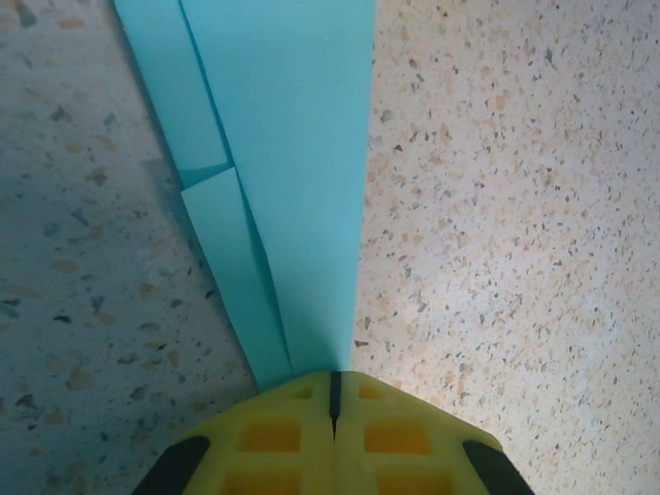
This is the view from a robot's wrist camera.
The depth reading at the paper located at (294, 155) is 77 millimetres.
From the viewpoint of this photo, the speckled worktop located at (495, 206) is 119 millimetres away.
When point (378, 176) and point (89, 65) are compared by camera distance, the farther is point (378, 176).
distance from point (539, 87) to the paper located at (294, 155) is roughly 91 millimetres
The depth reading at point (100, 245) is 67 millimetres.
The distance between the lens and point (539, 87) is 123 millimetres.
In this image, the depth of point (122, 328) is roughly 70 millimetres.
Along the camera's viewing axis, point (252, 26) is 68 millimetres out.
